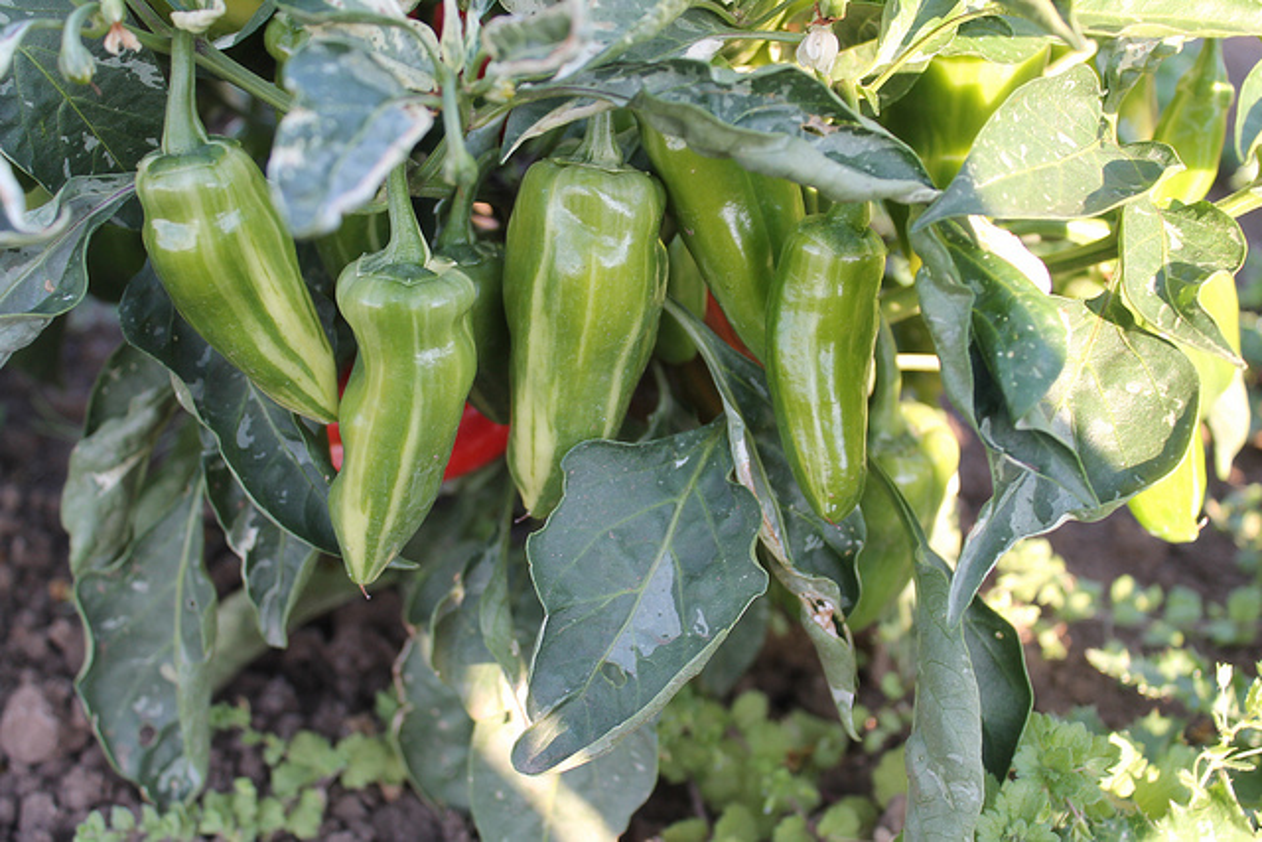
The z-distance from the camera to the pepper stem at (182, 99) is 18.5 in.
The green pepper at (397, 389) appears at a camera distance of 19.2 in.
Seen from the camera, the spot at (689, 572) lies at a depth of 20.8 in.
distance from the pepper stem at (182, 99) to the green leaf at (789, 513) is roughly 10.4 in
distance from the green pepper at (397, 389) to the large dark green leaf at (762, 123) is roughly 5.7 in
From the lens, the green leaf at (789, 513) is about 22.5 in away.
